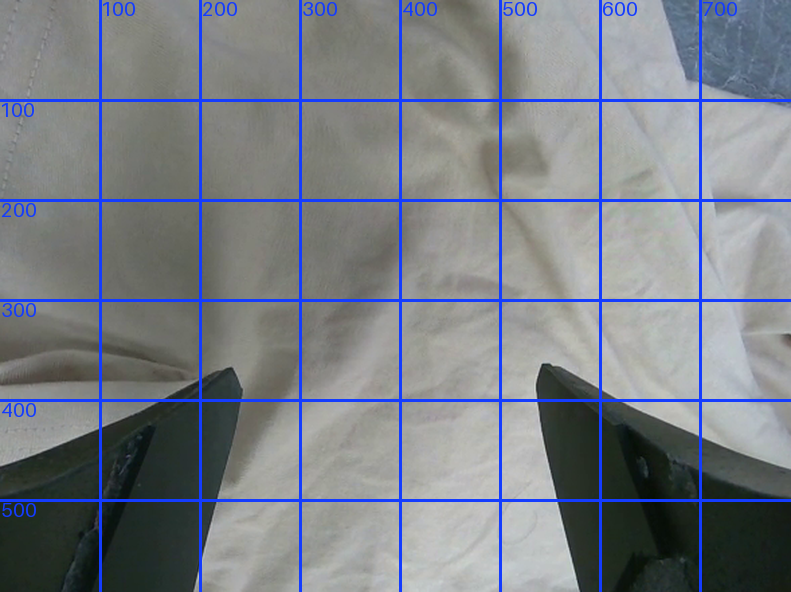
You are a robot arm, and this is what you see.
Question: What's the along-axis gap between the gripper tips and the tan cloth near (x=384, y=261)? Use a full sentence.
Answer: Ignoring sideways offset, the tan cloth near (x=384, y=261) is ahead of the fingertips along the tool axis by 4.9cm.

